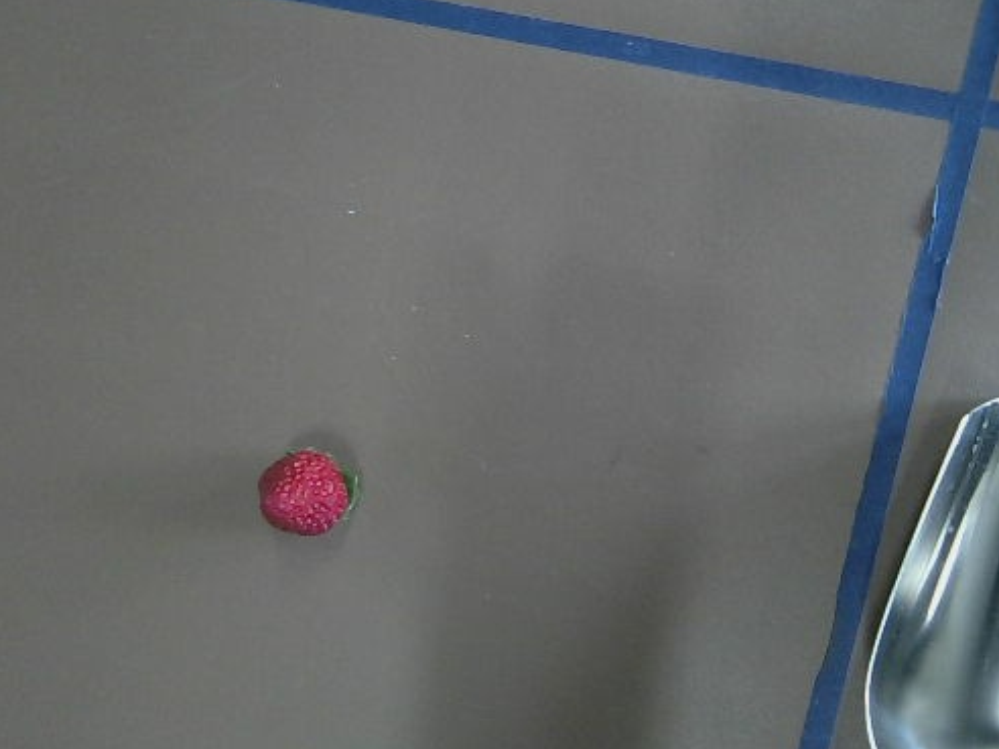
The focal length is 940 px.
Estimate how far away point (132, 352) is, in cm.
37.6
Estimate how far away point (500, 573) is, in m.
0.35
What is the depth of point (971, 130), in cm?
33.0
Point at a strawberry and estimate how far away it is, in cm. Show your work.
Pixel: (307, 492)
Edges: (269, 467), (340, 518)
Size in pixels = sqrt((340 - 269)**2 + (518 - 467)**2) = 87 px
True size ~ 3.2 cm
Distance = focal length * true size / size in pixels = 940 * 3.2 / 87 = 34.6 cm
